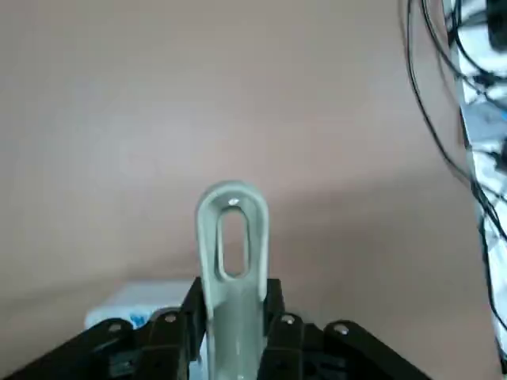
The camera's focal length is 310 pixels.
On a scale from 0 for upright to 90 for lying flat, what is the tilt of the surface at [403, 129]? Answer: 90 degrees.
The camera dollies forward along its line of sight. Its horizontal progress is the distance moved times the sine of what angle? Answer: 5 degrees.
